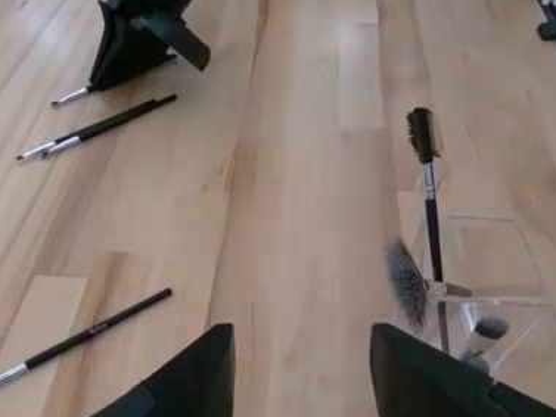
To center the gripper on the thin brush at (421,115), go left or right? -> With the gripper as reference, the thin brush at (421,115) sits to the right.
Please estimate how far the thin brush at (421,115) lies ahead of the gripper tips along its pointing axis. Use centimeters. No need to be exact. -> The forward offset of the thin brush at (421,115) from the gripper's fingertips along the gripper's pointing direction is 17 cm.
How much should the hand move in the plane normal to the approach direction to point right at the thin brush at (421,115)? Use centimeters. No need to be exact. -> The sideways and vertical offset from the gripper's axis to the thin brush at (421,115) is 8 cm right and 4 cm up.
